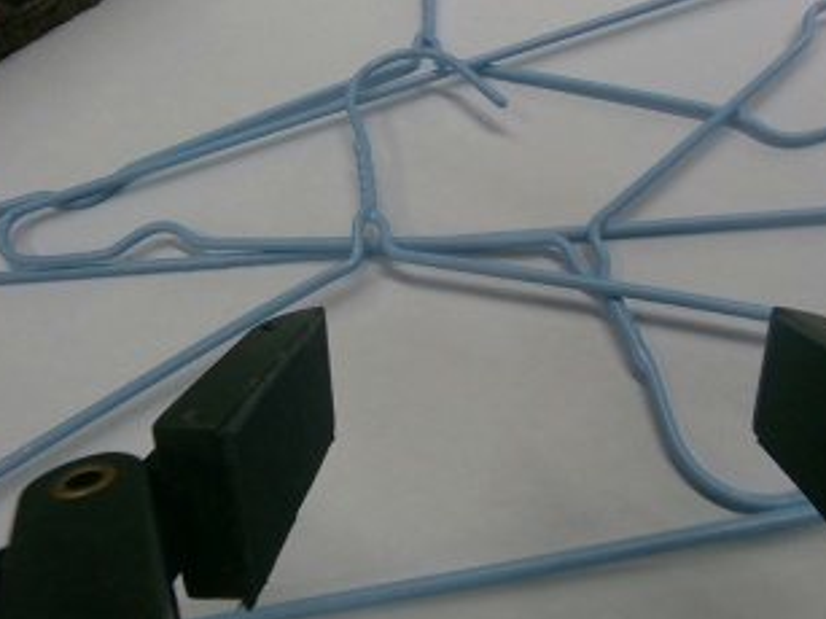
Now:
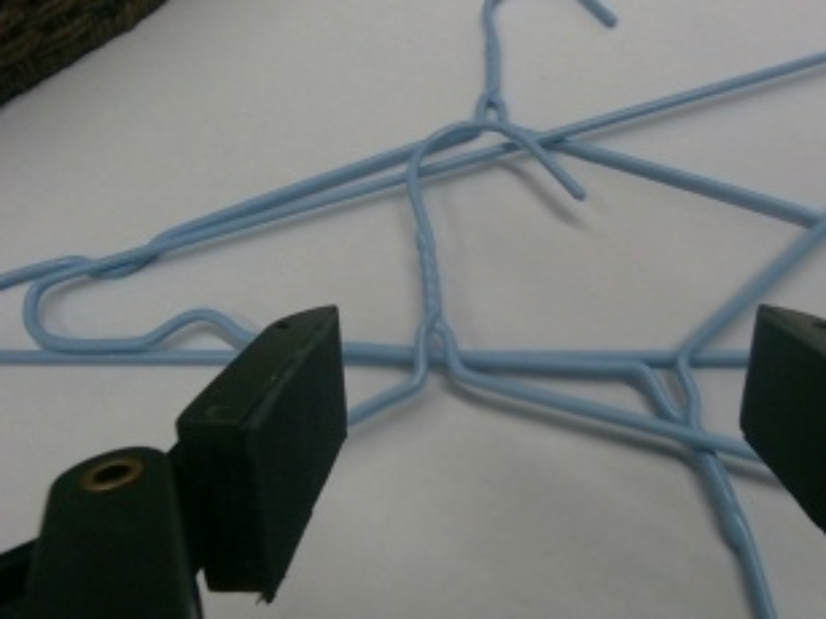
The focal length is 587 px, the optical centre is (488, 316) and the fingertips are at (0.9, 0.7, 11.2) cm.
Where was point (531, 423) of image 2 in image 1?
[457, 291]
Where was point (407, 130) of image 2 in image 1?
[350, 67]
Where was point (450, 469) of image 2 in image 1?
[384, 333]
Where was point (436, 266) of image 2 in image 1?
[372, 170]
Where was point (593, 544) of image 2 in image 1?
[514, 386]
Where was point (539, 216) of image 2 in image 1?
[469, 129]
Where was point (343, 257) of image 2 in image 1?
[291, 173]
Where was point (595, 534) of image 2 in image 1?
[516, 377]
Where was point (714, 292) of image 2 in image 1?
[623, 177]
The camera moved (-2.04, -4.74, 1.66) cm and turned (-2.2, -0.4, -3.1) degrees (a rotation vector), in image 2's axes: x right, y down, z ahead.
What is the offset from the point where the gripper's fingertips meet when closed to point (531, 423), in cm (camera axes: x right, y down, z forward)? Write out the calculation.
Match in image 1: (457, 291)
Lens distortion: small
Corrected for the turn = (457, 291) rotated by (2.2, 0.4, 3.1) degrees = (463, 267)
Parallax in y = 267 - 423 = -156 px
Pixels from centre = 267 - 316 = -49 px
Depth = (focal length * move down - pixels from centre * move ahead) / parallax = (587 * (-4.74) - (-49) * 1.66) / (-156) = (-2782.38 - (-81.34)) / (-156) = -2701.04 / (-156) = 17.3 cm
Right of the camera = (x - centre x) * depth / focal length = (531 - 488) * 17.3 / 587 = 1.3 cm
Down from the camera = (y - centre y) * depth / focal length = (423 - 316) * 17.3 / 587 = 3.2 cm
From the fingertips = (right, down, depth) - fingertips = (1.3, 3.2, 17.3) - (0.9, 0.7, 11.2) = (0.4, 2.5, 6.1) cm
Would the fingertips close on that exact spot? no
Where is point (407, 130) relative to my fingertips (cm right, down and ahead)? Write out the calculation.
Match in image 1: (350, 67)
Lens distortion: small
Corrected for the turn = (350, 67) rotated by (2.2, 0.4, 3.1) degrees = (366, 33)
Parallax in y = 33 - 130 = -97 px
Pixels from centre = 33 - 316 = -283 px
Depth = (focal length * move down - pixels from centre * move ahead) / parallax = (587 * (-4.74) - (-283) * 1.66) / (-97) = (-2782.38 - (-469.78)) / (-97) = -2312.6 / (-97) = 23.8 cm
Right of the camera = (x - centre x) * depth / focal length = (407 - 488) * 23.8 / 587 = -3.3 cm
Down from the camera = (y - centre y) * depth / focal length = (130 - 316) * 23.8 / 587 = -7.5 cm
From the fingertips = (right, down, depth) - fingertips = (-3.3, -7.5, 23.8) - (0.9, 0.7, 11.2) = (-4.2, -8.2, 12.6) cm
Would the fingertips close on that exact spot? no
